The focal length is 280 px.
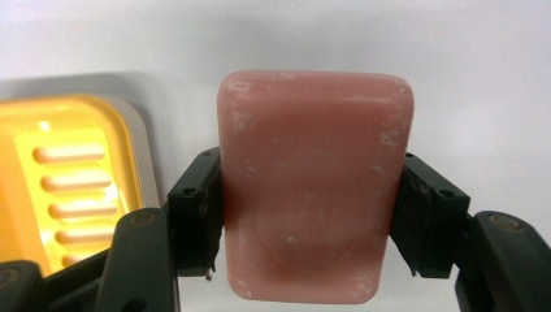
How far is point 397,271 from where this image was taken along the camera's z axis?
0.612ft

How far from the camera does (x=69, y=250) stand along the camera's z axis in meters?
0.170

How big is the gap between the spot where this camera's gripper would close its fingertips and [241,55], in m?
0.082

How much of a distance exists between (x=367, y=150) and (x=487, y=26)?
136 millimetres

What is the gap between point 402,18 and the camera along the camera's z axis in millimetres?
151

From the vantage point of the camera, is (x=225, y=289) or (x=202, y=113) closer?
(x=202, y=113)

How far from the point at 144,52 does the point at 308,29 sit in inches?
3.58

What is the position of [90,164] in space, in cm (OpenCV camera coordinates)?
(-10.5, 0.4, 16.0)

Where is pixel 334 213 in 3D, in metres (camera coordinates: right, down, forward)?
(0.018, 0.017, 0.083)

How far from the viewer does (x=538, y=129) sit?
165 millimetres

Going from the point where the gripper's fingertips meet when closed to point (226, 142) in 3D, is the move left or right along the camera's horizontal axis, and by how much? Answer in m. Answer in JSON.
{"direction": "left", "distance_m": 0.022}

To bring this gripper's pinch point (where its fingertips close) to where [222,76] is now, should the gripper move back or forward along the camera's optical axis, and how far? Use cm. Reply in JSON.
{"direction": "forward", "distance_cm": 4.6}

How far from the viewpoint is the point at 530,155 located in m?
0.168

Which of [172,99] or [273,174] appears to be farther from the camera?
[172,99]

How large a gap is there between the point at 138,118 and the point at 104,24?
0.055m

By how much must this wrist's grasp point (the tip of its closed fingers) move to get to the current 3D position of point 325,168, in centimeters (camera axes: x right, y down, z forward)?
(0.5, -0.5, -3.3)

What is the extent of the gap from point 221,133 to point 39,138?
0.137 m

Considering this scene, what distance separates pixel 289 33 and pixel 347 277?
0.125 metres

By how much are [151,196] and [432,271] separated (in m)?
0.137

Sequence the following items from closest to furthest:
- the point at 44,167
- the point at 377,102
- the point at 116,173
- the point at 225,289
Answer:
the point at 377,102, the point at 116,173, the point at 44,167, the point at 225,289

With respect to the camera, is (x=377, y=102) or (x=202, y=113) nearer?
(x=377, y=102)

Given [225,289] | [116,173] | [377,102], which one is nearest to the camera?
[377,102]

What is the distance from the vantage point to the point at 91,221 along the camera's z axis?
0.168 m

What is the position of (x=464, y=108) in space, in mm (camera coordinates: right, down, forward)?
(110, -28, 162)

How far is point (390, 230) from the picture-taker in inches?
3.50

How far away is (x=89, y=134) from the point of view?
6.08 inches

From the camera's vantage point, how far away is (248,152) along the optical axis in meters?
0.079
